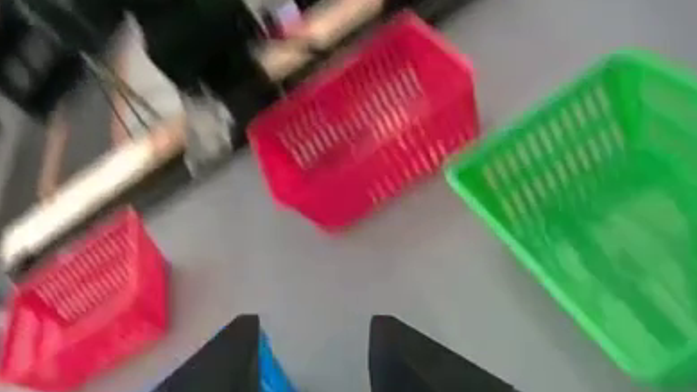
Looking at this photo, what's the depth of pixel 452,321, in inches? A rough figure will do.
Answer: Roughly 13 inches from the viewpoint.
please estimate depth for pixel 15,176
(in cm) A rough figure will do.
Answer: It's 306 centimetres away.
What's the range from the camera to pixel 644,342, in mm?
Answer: I'd say 283 millimetres.
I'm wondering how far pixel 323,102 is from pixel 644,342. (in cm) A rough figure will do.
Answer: 28 centimetres or so.
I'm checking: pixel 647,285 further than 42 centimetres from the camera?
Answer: nope
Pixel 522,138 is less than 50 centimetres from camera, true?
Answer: yep
